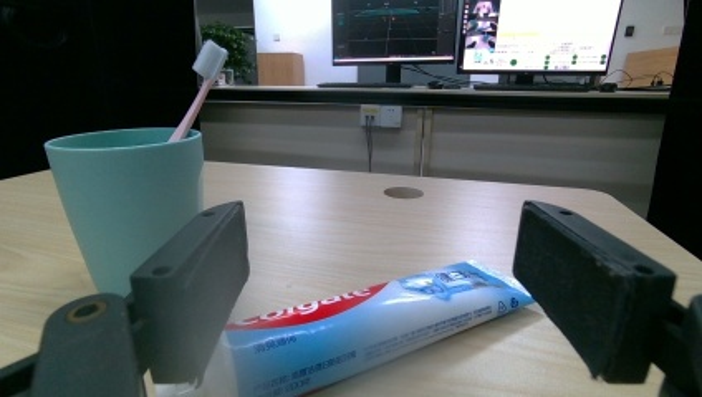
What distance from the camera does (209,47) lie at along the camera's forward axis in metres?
0.26

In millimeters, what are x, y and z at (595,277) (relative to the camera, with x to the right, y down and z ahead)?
(45, 15, 66)

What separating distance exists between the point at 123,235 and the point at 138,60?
4.559ft

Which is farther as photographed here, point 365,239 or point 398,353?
point 365,239

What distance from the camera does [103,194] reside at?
0.20 metres

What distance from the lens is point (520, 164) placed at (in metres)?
1.42

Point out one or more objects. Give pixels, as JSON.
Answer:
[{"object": "potted plant", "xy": [224, 42]}]

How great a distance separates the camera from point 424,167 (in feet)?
4.94

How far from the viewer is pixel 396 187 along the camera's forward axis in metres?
0.47

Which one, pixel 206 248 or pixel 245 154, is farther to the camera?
pixel 245 154

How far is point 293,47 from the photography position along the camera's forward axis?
10.032ft

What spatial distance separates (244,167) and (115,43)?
1.06 metres

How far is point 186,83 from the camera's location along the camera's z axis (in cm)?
148.3

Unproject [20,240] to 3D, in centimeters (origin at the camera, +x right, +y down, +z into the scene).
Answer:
(-29.0, 3.8, 31.4)

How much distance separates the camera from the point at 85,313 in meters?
0.06

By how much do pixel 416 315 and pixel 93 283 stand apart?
0.729ft

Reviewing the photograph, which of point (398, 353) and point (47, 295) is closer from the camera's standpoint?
point (398, 353)

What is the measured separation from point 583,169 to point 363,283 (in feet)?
4.70
